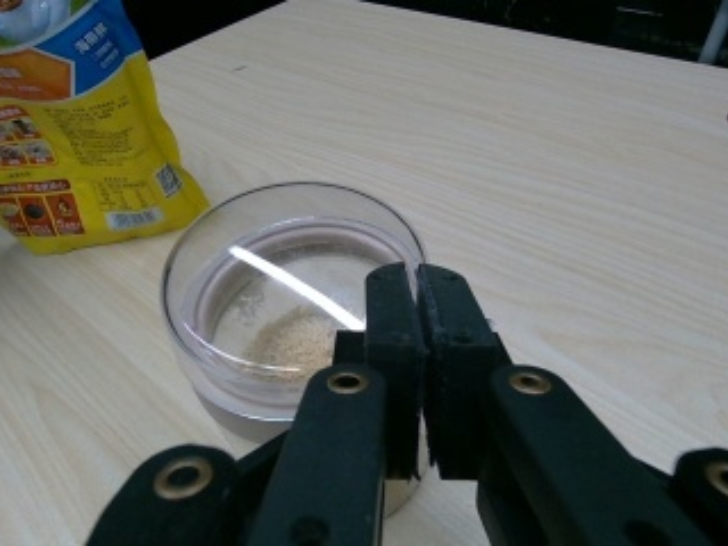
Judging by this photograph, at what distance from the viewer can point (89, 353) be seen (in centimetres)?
26.3

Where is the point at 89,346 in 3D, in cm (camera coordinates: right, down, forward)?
(-14.8, 4.0, 26.7)

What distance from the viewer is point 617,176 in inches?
13.12

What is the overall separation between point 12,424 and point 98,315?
0.07 metres

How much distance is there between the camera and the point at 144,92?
26.7 cm

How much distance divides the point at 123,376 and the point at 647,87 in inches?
17.71

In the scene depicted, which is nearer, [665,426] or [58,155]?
[665,426]

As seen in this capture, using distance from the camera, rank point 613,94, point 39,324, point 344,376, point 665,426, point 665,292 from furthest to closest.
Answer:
point 613,94
point 39,324
point 665,292
point 665,426
point 344,376

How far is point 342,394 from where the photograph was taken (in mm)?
69

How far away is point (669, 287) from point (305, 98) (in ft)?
1.08

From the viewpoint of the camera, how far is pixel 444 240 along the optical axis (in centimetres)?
30.2

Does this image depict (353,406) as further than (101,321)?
No

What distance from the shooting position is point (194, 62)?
52.8 centimetres

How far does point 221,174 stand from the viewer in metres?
0.37

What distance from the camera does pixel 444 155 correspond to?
366 mm

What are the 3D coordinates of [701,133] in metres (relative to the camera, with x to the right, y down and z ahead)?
(0.251, -0.104, 0.363)

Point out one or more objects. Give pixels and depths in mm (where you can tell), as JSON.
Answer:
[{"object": "pouch", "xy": [32, 126], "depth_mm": 272}, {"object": "jar", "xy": [274, 308]}]

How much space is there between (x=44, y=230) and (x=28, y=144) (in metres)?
0.06
